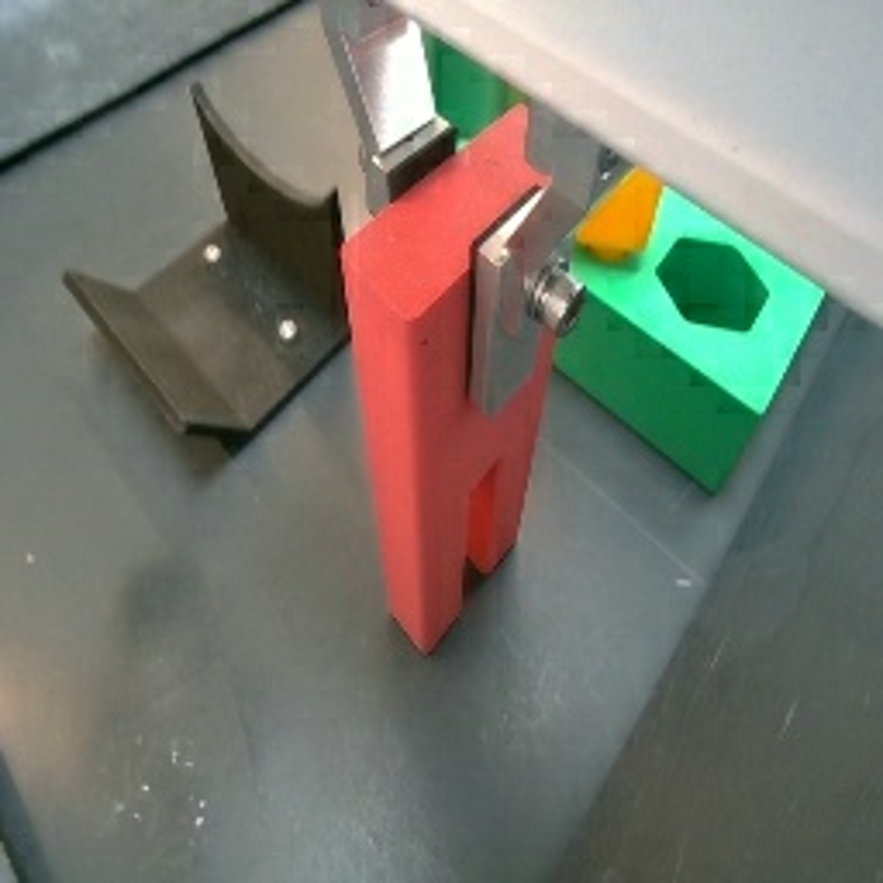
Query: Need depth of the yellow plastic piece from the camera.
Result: 248 mm
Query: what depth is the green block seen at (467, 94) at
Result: 300 mm
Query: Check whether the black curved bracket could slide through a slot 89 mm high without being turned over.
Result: yes
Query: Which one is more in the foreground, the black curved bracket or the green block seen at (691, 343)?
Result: the green block
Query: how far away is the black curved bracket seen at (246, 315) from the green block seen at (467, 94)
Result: 159 mm
